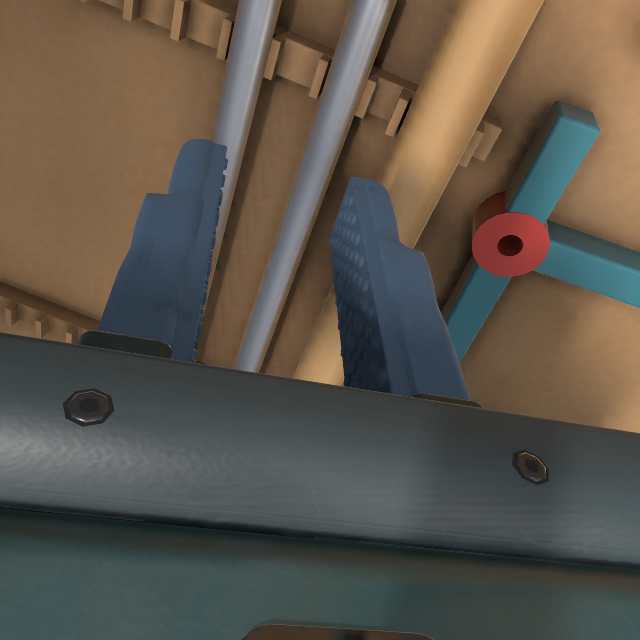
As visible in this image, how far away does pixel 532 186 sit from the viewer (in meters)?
0.25

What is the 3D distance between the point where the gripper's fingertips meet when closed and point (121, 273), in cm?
6.4

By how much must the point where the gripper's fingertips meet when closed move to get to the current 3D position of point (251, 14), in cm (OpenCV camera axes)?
(-1.6, -8.5, 7.4)

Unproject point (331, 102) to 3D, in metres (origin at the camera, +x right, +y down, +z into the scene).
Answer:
(0.005, -0.089, 0.237)

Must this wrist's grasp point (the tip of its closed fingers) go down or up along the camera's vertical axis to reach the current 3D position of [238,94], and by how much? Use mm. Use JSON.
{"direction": "up", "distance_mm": 63}

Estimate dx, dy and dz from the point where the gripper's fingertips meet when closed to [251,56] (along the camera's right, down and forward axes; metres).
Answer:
(-0.018, -0.074, 0.084)

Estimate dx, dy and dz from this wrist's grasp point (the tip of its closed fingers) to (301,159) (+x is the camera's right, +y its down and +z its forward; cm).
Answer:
(0.2, -4.0, 11.1)

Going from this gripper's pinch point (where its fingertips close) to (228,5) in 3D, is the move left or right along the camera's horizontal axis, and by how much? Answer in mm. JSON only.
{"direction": "left", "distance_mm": 29}

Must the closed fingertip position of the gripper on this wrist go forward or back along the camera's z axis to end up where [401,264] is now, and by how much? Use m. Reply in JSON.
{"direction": "back", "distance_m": 0.030}

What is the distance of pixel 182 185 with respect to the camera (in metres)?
0.12

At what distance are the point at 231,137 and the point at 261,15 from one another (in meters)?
0.05

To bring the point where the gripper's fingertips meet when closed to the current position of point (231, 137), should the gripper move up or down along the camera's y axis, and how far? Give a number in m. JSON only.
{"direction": "up", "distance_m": 0.049}

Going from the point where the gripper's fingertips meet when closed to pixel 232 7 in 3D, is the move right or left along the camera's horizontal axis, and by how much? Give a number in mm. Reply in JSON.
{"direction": "left", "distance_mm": 27}

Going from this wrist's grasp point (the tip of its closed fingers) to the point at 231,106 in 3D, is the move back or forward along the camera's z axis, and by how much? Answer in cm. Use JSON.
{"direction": "forward", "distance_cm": 9.8}

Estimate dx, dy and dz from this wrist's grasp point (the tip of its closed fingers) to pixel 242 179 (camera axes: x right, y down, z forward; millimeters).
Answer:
(-30, -40, 150)

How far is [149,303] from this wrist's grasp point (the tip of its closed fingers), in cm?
6.8

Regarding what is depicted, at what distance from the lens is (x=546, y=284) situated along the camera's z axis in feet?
0.98

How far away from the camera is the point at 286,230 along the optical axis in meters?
0.28
